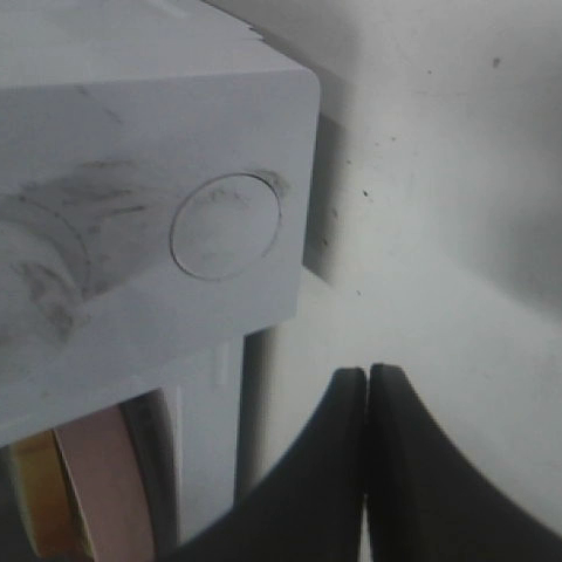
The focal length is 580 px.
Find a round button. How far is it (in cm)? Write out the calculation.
Location: (225, 227)
Opposite edges: (176, 262), (273, 191)
Apparent size = sqrt((273 - 176)**2 + (262 - 191)**2) = 120 px
Actual size ~ 3.5 cm
Distance = focal length * actual size / apparent size = 580 * 3.5 / 120 = 16.9 cm
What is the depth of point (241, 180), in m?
0.166
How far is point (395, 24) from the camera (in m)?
0.165
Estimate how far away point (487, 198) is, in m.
0.154
